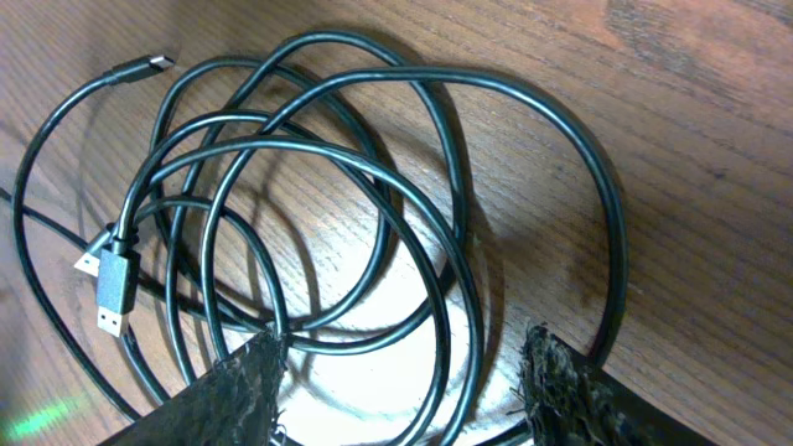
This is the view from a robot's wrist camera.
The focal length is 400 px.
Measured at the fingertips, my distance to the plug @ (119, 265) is 4.5 in.
